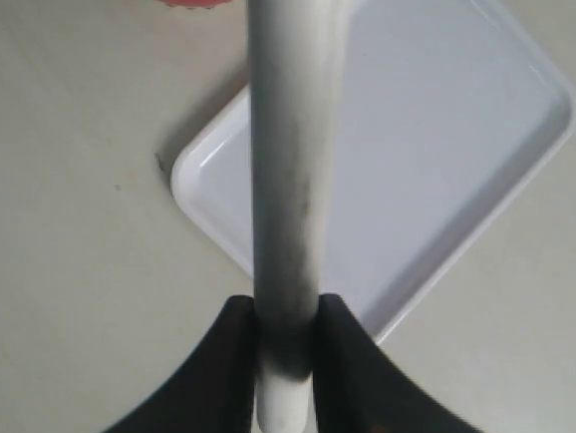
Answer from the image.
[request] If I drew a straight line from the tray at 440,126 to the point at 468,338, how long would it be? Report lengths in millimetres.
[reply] Straight line: 161 mm.
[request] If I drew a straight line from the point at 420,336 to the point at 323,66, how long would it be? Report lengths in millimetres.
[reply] Straight line: 330 mm.
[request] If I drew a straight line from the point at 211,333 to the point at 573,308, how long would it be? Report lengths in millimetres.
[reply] Straight line: 382 mm.
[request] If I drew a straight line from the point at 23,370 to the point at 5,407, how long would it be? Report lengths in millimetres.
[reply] Straight line: 27 mm.
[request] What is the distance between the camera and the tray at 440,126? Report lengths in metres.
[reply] 0.365 m or so.
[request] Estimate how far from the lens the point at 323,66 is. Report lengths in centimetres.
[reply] Estimated at 7.7 cm.
